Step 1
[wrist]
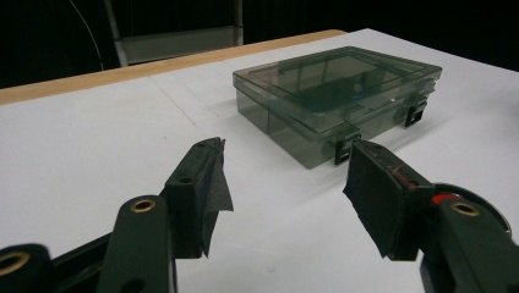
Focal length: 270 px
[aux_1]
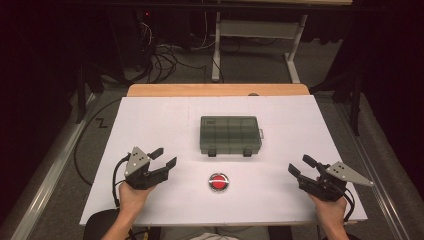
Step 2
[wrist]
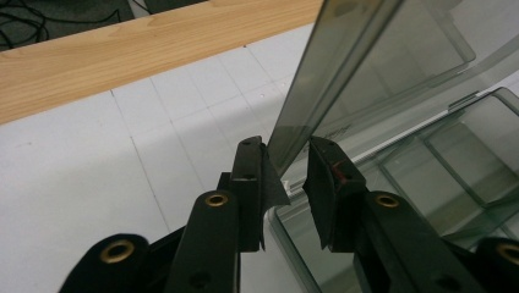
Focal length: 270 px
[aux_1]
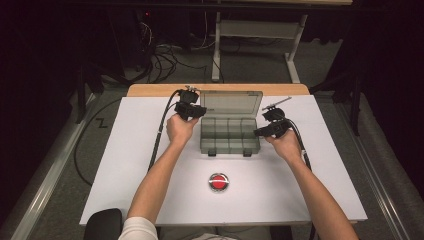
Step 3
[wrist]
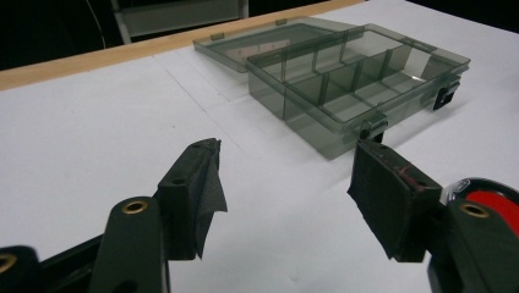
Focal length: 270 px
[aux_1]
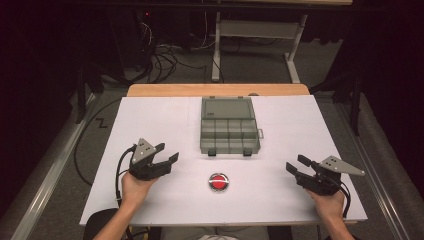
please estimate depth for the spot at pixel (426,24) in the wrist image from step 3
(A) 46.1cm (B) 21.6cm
(A) 46.1cm
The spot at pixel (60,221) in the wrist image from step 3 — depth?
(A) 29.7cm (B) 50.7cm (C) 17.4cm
(C) 17.4cm
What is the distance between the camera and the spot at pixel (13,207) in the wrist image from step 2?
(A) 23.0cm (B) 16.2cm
(B) 16.2cm
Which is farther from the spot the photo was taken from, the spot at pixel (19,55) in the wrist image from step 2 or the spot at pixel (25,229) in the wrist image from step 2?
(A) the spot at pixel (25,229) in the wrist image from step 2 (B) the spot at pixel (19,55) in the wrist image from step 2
(B) the spot at pixel (19,55) in the wrist image from step 2
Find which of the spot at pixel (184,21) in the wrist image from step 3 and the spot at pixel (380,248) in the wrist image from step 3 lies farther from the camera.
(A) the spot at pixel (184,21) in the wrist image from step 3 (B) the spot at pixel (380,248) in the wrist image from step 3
(A) the spot at pixel (184,21) in the wrist image from step 3
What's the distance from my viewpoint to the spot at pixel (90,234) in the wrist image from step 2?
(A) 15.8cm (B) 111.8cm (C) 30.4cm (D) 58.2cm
(A) 15.8cm
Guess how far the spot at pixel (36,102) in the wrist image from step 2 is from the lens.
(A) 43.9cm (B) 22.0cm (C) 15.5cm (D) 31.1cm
(B) 22.0cm
